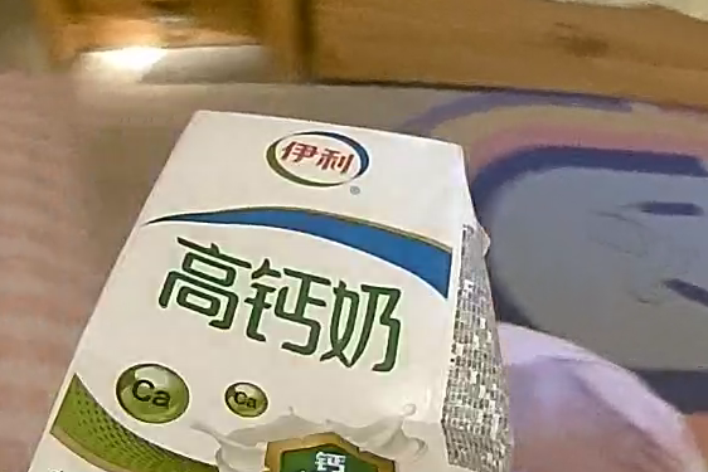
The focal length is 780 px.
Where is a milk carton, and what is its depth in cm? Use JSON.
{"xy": [274, 374], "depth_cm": 12.8}
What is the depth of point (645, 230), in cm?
99.1
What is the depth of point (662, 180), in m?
1.078
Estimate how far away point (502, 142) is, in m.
1.179
